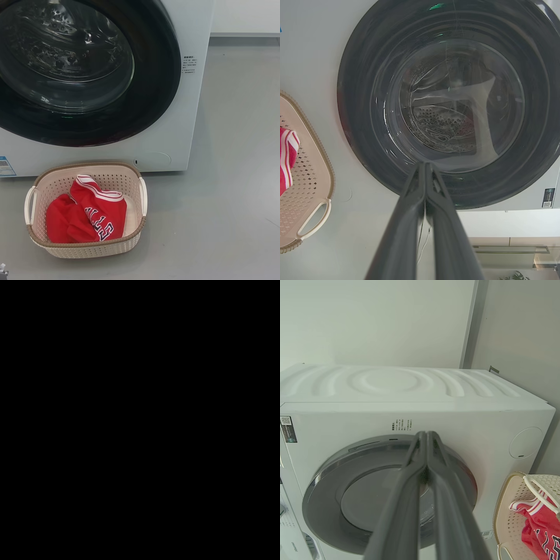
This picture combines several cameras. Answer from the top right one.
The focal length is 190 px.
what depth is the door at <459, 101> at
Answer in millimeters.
423 millimeters
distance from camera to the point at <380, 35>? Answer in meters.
0.336 meters
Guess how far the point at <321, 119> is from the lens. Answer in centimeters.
43.1 centimeters
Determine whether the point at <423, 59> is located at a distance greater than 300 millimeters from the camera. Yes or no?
yes
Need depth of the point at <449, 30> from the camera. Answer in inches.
13.4 inches
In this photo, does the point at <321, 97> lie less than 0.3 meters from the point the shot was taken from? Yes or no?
no
